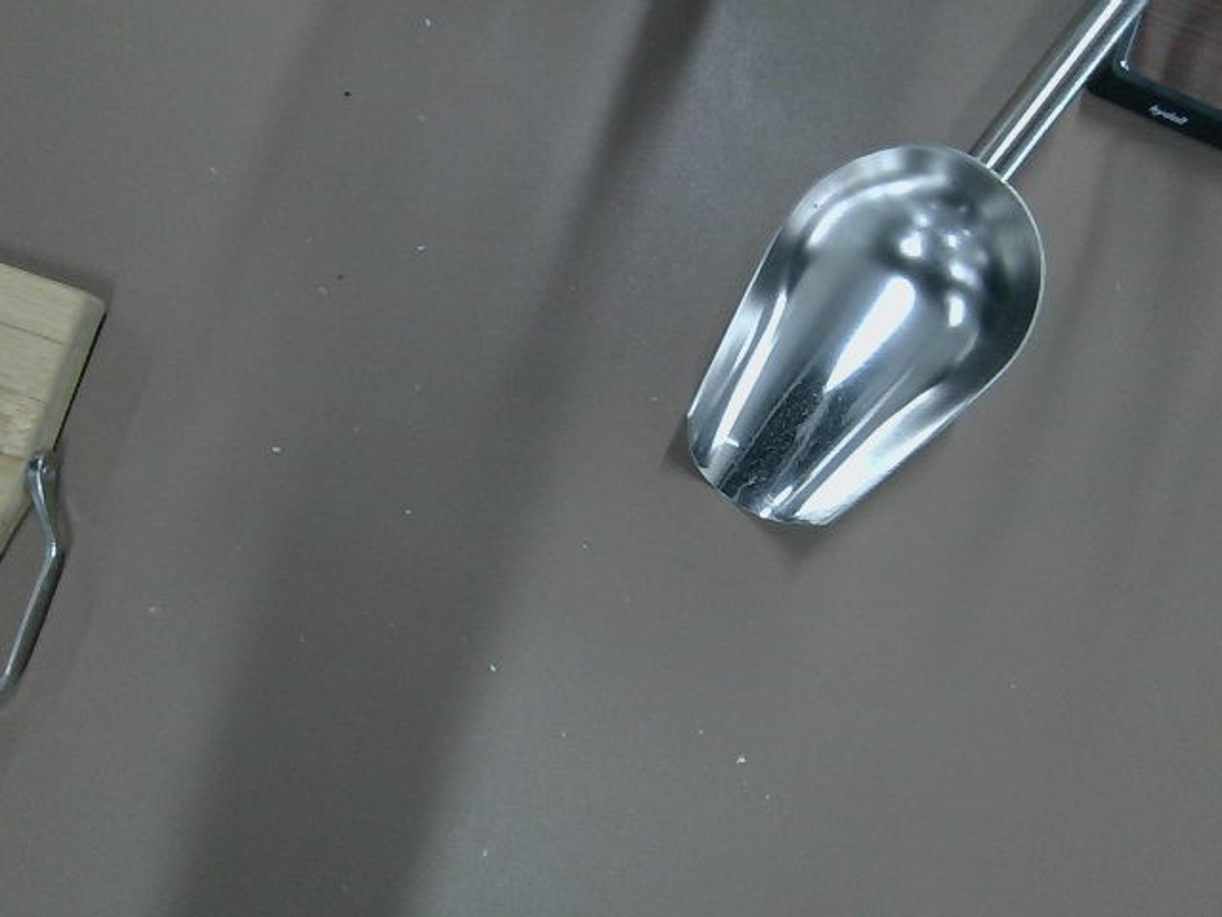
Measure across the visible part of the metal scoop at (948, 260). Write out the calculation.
Real span ≈ 8.8 cm
Endpoints: (841, 168), (1028, 328)
Apparent span = √((1028 - 841)² + (328 - 168)²) = 246 px
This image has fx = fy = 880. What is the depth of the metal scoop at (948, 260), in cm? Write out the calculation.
Distance from the camera = focal length × real span / apparent span = 880 × 8.8 / 246 = 31.5 cm
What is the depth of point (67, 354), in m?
0.320
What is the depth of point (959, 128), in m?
0.360
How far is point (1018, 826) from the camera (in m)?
0.344
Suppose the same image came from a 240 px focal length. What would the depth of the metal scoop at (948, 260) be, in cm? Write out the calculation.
Distance from the camera = focal length × real span / apparent span = 240 × 8.8 / 246 = 8.6 cm
